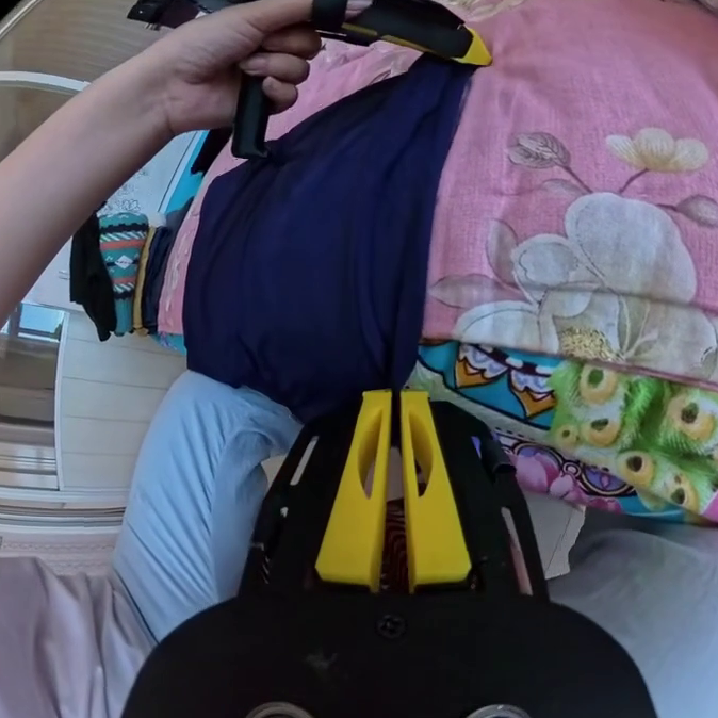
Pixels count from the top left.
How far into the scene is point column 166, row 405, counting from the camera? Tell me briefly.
Depth: 0.447 meters.

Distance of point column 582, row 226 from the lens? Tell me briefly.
Looks like 0.093 meters.

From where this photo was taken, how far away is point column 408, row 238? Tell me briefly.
0.153 meters, roughly.

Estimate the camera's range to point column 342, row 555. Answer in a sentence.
That's 0.058 meters.

